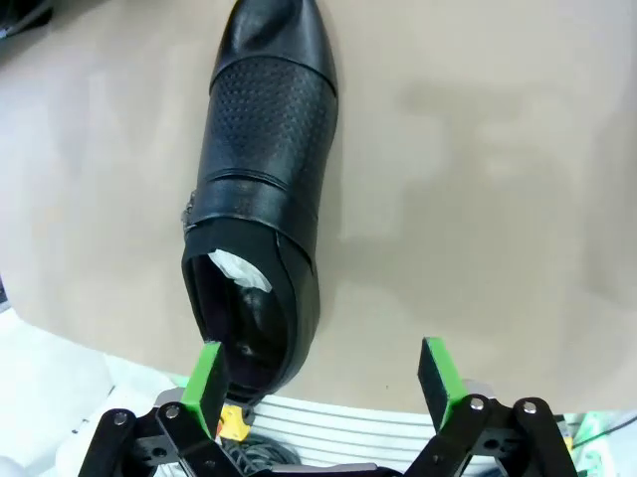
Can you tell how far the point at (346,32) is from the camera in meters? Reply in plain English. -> Maybe 0.209 m.
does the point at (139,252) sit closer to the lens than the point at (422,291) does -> no
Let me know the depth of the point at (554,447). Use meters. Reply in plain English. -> 0.069 m or so.
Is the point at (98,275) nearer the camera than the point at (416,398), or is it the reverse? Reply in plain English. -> The point at (416,398) is nearer the lens.
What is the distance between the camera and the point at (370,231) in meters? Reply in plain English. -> The point at (370,231) sits about 0.250 m away.
